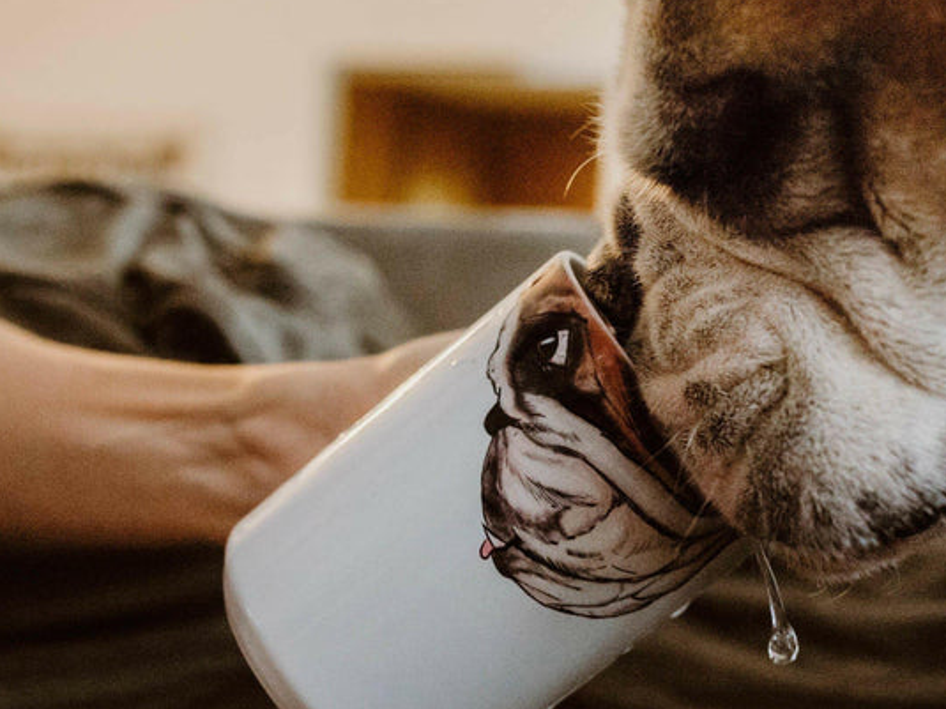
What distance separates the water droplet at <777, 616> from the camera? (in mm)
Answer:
451 millimetres.
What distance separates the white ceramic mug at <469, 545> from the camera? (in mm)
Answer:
421 millimetres.
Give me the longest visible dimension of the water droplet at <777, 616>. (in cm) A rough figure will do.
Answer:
3 centimetres.
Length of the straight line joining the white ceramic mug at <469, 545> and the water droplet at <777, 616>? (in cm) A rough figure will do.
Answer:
8 centimetres.
